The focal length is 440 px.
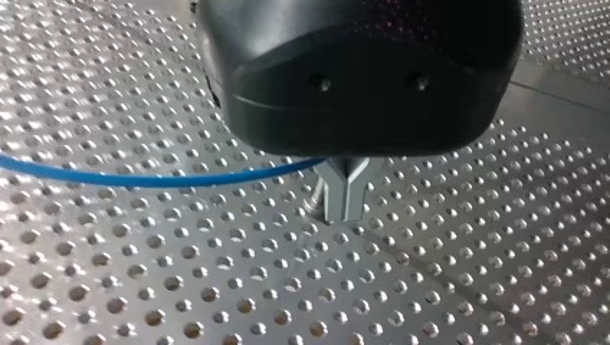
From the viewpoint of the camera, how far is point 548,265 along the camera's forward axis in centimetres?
28.7

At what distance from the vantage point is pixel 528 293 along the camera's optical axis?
27.0 cm

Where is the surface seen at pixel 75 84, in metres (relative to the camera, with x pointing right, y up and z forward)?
(-0.165, 0.072, 0.309)

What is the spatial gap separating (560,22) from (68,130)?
1.807 feet

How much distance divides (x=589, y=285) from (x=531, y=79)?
0.234 m

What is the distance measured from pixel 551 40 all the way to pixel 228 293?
472 mm

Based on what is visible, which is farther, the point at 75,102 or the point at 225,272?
the point at 75,102

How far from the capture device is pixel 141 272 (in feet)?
0.765

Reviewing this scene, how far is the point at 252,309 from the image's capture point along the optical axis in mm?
229

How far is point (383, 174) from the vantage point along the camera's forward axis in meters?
0.313

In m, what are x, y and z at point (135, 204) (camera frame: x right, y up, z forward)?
(-0.103, -0.011, 0.260)

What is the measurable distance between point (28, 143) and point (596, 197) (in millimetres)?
403

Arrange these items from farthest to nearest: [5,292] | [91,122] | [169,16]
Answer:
[169,16] → [91,122] → [5,292]

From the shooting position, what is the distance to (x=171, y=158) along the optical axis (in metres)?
0.285

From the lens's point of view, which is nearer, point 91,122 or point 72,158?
point 72,158

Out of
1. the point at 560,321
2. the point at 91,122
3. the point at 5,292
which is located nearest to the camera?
the point at 5,292

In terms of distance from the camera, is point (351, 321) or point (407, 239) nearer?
point (351, 321)

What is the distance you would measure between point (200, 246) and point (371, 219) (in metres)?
0.110

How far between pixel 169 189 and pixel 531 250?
0.238m

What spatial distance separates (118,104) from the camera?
30.4 cm

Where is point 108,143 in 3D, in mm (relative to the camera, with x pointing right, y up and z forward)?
(-130, 28, 284)

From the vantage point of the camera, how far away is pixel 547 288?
275mm

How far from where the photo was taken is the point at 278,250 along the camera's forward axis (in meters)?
0.255
